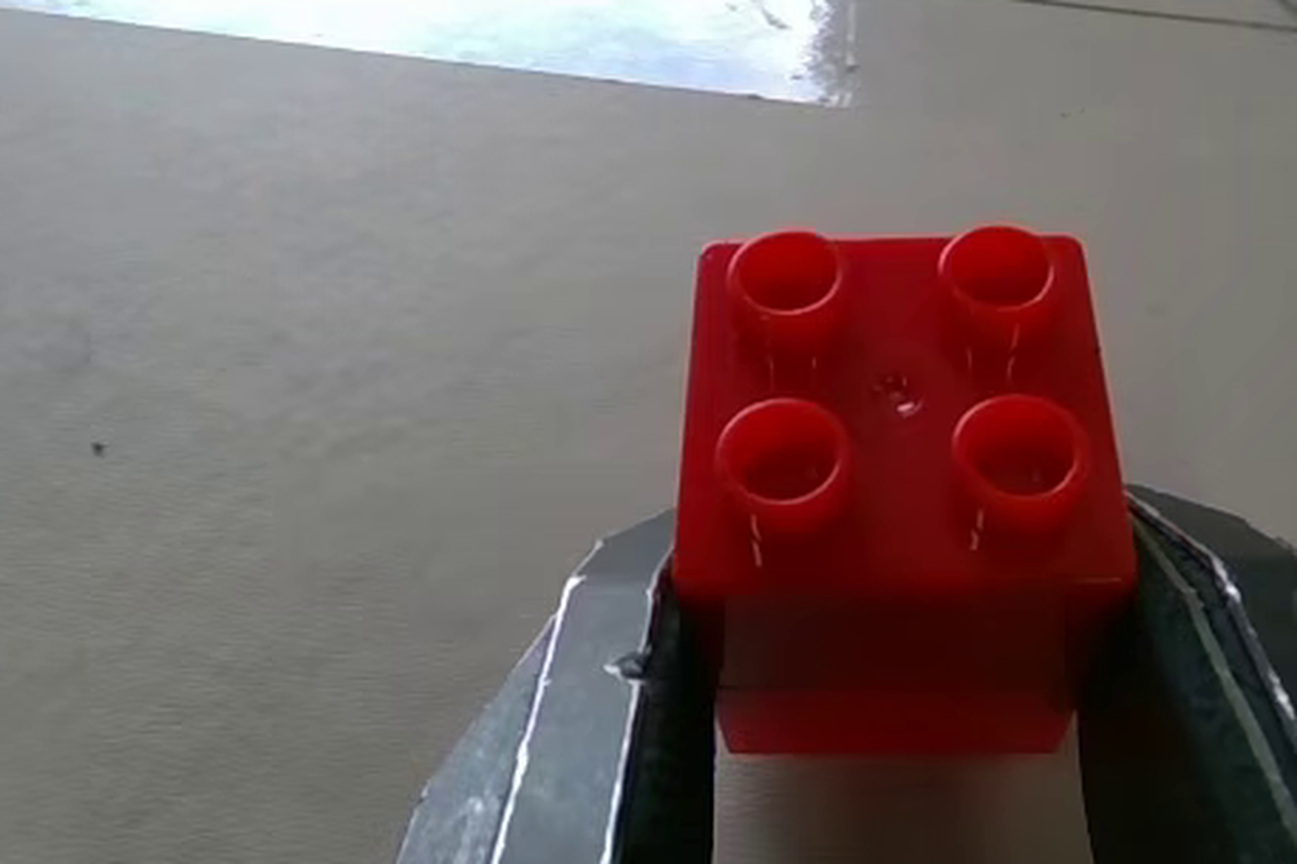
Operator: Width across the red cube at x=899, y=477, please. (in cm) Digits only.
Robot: 3.1
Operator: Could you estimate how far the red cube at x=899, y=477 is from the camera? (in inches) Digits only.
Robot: 3.1
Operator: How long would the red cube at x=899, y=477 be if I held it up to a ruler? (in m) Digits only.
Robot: 0.044
